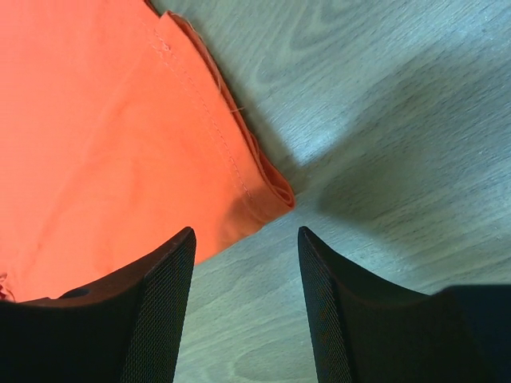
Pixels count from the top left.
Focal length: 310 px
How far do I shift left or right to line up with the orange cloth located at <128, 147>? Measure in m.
left 0.081m
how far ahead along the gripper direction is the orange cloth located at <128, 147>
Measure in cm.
8.1cm
